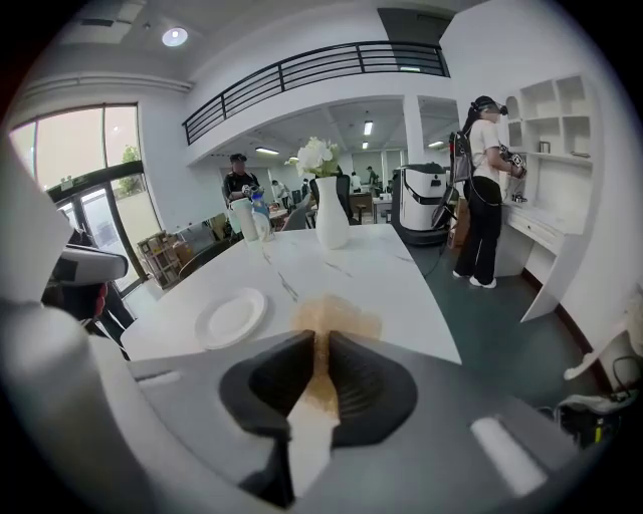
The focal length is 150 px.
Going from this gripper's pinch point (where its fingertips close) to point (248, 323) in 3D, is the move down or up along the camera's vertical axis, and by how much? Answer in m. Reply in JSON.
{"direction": "down", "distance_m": 0.060}

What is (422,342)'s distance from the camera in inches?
6.44

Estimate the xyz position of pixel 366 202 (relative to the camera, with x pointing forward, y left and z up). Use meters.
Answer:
(4.286, -1.303, 1.623)

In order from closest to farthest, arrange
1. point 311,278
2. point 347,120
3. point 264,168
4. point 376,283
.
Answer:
1. point 376,283
2. point 311,278
3. point 347,120
4. point 264,168

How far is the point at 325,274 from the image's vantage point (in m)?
0.343

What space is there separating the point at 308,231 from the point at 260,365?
61.7cm

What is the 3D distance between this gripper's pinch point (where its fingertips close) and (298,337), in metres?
0.016

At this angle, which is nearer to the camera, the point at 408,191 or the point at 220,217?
the point at 408,191

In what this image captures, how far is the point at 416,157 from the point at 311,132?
9.451 feet

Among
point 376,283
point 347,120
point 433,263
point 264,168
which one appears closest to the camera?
point 376,283

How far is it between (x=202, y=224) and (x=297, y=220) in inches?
144.55

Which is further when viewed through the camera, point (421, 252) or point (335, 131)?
point (335, 131)

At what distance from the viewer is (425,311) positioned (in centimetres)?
20.5

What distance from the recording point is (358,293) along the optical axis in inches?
10.71

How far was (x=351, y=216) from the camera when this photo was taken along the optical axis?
193.0cm

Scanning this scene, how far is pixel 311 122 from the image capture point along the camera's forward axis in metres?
2.880

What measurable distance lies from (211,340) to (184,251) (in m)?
3.676

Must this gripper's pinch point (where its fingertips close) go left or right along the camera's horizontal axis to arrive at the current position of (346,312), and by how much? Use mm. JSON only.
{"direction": "right", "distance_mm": 26}

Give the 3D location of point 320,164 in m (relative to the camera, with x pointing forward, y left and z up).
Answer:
(0.315, 0.004, 0.212)

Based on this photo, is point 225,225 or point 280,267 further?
point 225,225

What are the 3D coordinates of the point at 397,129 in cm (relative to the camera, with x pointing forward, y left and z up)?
(335.6, -217.1, 371.1)

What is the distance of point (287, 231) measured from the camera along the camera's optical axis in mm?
700

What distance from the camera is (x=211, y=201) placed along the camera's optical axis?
142.88 inches

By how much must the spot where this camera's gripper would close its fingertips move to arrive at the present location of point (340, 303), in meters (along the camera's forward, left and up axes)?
(0.017, -0.022, 0.013)

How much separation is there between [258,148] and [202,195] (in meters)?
2.069

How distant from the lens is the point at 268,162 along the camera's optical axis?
4.846m

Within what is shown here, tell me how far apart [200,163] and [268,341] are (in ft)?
17.493
